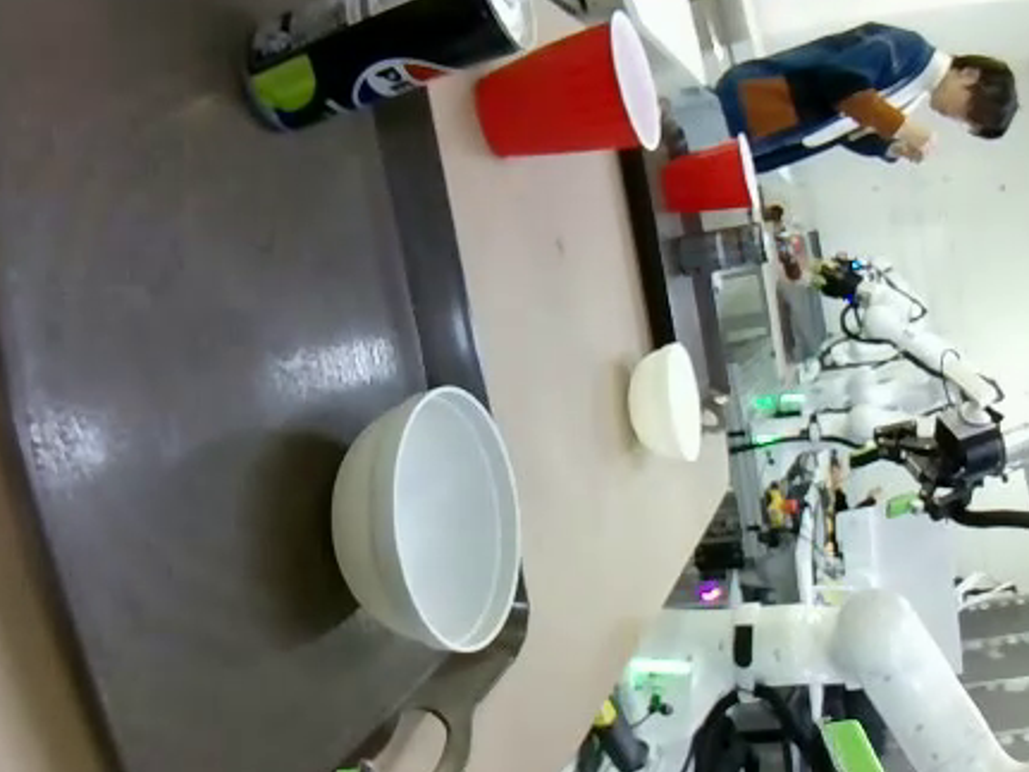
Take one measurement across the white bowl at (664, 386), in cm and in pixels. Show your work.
Real size ≈ 9.9 cm
Edge pixels: (664, 347), (664, 455)
Size in pixels = 455 − 347 = 108 px
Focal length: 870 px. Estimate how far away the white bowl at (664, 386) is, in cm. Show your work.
Depth = focal length × real size / size in pixels = 870 × 9.9 / 108 = 79.8 cm
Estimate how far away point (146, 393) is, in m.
0.266
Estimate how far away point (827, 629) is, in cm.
108.9
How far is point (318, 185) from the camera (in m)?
0.373
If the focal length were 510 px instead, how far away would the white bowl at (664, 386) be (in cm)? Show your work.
Depth = focal length × real size / size in pixels = 510 × 9.9 / 108 = 46.8 cm
